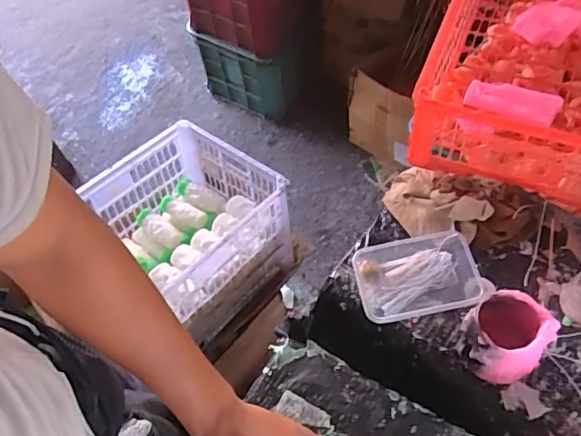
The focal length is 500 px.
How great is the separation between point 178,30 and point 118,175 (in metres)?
1.244

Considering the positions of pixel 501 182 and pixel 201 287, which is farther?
pixel 201 287

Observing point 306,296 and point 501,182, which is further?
point 306,296

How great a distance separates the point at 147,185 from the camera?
1.013m

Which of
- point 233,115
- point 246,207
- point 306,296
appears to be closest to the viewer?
point 246,207

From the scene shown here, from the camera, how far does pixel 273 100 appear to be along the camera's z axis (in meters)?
1.630

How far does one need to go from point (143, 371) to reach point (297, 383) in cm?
24.1

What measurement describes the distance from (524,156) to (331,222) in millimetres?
879

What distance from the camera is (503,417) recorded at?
2.051 ft

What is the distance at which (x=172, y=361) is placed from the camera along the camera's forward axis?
1.566 ft

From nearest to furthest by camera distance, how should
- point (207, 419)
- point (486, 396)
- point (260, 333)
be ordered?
point (207, 419) → point (486, 396) → point (260, 333)

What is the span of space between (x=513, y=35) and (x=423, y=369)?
0.591m

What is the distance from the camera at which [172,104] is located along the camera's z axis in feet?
5.944

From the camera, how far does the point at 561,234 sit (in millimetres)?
731

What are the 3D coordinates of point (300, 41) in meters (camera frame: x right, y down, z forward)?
(0.031, -0.543, 1.544)

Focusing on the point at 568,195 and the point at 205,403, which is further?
the point at 568,195

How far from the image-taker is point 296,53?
1548mm

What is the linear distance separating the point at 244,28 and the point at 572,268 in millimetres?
1104

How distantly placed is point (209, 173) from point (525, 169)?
24.61 inches

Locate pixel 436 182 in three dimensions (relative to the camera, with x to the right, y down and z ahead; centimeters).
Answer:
(22.7, -5.4, 76.8)

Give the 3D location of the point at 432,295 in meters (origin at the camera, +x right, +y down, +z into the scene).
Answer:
(0.193, 0.105, 0.674)

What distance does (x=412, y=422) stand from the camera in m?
0.621

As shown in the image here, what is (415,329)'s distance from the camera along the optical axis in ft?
2.228
